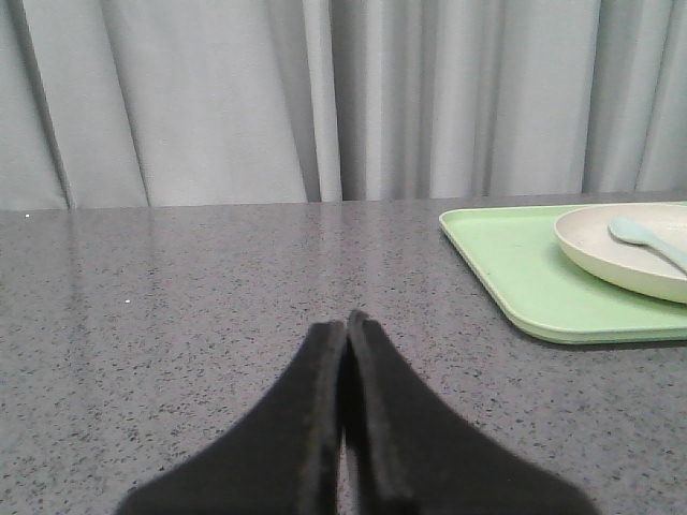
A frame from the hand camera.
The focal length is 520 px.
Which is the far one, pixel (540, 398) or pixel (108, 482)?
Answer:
pixel (540, 398)
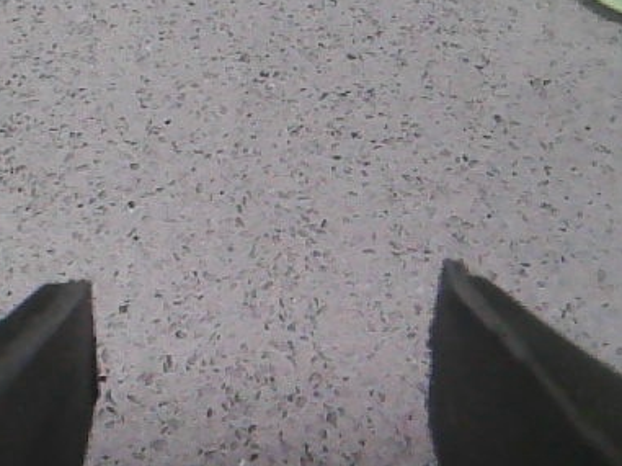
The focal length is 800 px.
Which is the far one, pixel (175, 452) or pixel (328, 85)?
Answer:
pixel (328, 85)
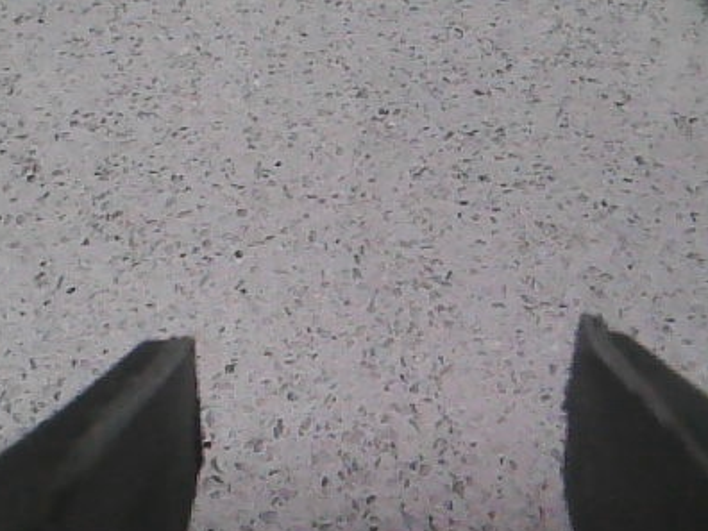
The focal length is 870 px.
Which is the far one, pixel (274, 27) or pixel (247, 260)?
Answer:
pixel (274, 27)
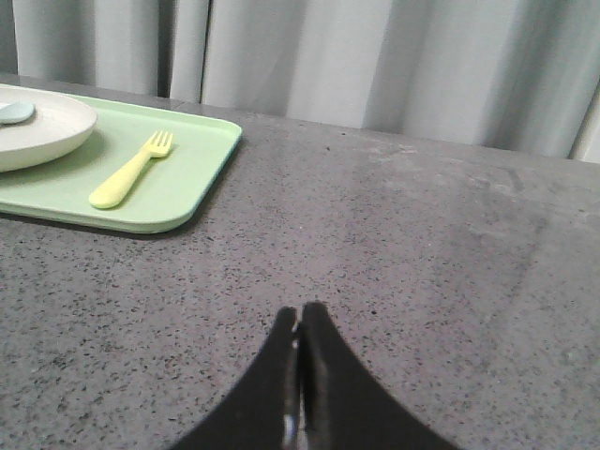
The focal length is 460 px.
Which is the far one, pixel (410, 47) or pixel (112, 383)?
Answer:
pixel (410, 47)
